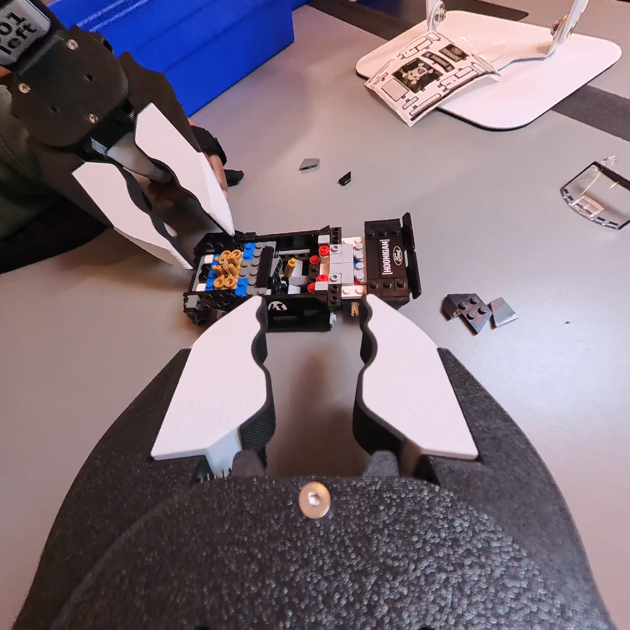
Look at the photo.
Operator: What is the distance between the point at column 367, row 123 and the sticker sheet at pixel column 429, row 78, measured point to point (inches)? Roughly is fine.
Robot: Approximately 3 inches.
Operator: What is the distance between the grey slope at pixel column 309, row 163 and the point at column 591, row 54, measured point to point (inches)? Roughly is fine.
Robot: Approximately 12 inches.
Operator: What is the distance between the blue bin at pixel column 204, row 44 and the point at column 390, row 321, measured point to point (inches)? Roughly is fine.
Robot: Approximately 17 inches.
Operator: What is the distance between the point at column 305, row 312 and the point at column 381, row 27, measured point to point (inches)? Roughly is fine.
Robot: Approximately 18 inches.
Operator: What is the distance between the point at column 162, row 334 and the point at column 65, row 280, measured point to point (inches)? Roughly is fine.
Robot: Approximately 5 inches.
